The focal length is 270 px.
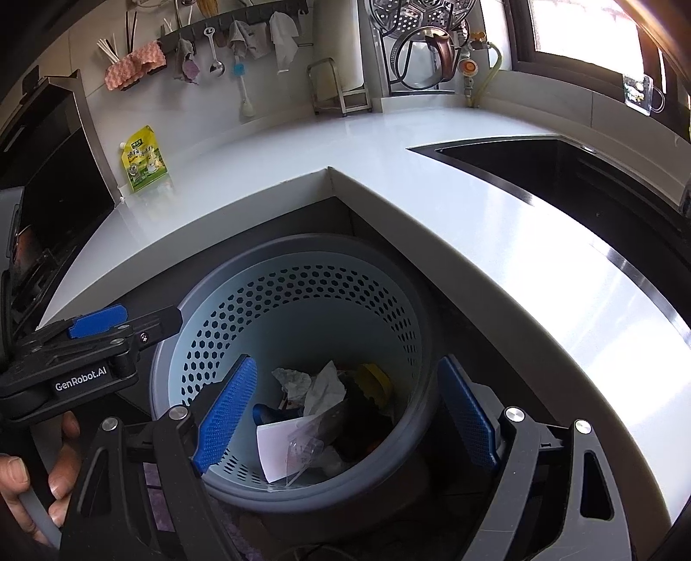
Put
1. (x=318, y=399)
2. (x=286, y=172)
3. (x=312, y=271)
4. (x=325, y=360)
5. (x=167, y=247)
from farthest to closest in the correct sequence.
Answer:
(x=325, y=360) → (x=318, y=399) → (x=312, y=271) → (x=286, y=172) → (x=167, y=247)

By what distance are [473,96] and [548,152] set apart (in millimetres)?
352

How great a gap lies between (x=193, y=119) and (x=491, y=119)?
30.74 inches

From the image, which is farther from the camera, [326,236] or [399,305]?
[326,236]

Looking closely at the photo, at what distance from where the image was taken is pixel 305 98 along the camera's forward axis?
0.646 m

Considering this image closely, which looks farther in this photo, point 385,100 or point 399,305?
point 385,100

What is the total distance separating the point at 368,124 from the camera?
42.8 cm

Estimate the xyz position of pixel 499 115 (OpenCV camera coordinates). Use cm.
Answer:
(37.8, -44.7, 46.9)

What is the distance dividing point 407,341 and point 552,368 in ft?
0.547

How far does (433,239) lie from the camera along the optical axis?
14.8 cm

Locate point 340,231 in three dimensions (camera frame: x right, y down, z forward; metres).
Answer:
(-0.008, -0.078, 0.319)

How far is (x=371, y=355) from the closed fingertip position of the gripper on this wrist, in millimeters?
249

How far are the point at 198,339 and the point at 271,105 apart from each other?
71.5 centimetres

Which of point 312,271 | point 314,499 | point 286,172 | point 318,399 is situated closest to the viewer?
point 314,499

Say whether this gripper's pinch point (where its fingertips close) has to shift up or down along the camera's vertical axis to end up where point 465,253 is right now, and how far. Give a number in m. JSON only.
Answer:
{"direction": "up", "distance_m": 0.058}

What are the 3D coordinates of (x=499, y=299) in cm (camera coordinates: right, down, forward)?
(7.3, 0.3, 11.3)

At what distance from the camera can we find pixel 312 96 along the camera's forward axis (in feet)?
2.122

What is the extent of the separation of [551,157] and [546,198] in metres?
0.092

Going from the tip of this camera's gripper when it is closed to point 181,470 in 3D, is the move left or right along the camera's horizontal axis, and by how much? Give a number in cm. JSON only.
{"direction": "left", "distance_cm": 4.3}

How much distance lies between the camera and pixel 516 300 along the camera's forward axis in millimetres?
104

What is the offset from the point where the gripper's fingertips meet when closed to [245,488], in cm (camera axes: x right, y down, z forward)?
(-6.8, 9.2, 0.3)

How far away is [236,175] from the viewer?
31.6 centimetres

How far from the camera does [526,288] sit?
10.8 cm

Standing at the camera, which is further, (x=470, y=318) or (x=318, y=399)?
(x=318, y=399)

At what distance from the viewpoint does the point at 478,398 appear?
0.079 metres

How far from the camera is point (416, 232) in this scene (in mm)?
164

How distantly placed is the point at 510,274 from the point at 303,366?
36.6 cm
